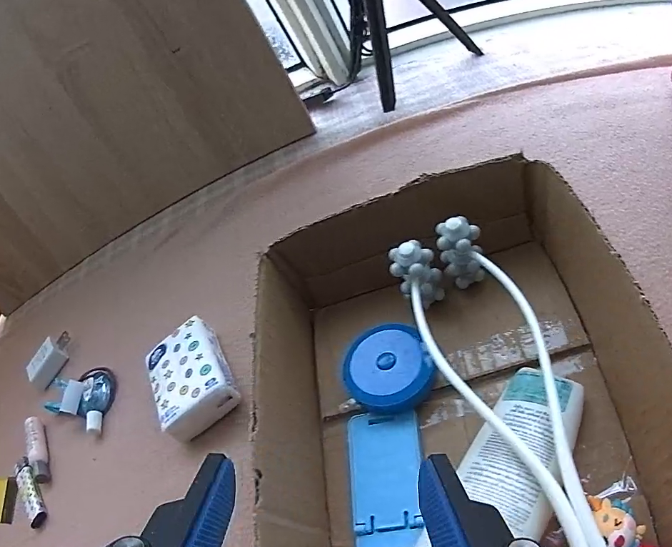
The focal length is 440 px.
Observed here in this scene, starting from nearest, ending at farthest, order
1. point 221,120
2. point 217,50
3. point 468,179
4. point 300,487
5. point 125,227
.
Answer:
1. point 300,487
2. point 468,179
3. point 217,50
4. point 221,120
5. point 125,227

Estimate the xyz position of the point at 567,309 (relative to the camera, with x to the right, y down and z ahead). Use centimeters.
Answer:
(12.4, 1.5, 21.3)

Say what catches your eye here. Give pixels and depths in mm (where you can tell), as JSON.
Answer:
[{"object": "wooden board", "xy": [81, 62], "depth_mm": 368}, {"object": "cardboard box", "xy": [666, 359], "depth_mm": 128}, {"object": "blue-capped lotion tube", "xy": [494, 475], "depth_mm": 153}, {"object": "ring light tripod", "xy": [373, 0]}, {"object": "white massager", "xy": [538, 339], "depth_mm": 180}, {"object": "blue stand", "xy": [384, 398], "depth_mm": 207}]

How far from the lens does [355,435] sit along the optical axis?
8.37 inches

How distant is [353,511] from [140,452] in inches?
6.90

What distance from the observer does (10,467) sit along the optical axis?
32.9 cm

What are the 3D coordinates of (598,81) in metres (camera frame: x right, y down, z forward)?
(0.249, -0.196, 0.343)

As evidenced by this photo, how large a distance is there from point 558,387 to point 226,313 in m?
0.239

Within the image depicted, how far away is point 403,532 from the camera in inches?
6.81

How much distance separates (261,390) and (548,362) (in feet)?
0.421

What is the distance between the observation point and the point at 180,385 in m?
0.260

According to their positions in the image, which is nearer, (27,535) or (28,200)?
(27,535)

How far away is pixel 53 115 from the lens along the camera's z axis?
394mm

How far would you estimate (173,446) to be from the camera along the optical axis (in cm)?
26.6

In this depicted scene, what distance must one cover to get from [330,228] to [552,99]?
0.863ft

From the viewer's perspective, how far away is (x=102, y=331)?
1.274ft

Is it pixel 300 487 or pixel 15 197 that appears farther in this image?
pixel 15 197

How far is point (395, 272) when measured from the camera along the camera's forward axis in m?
0.225
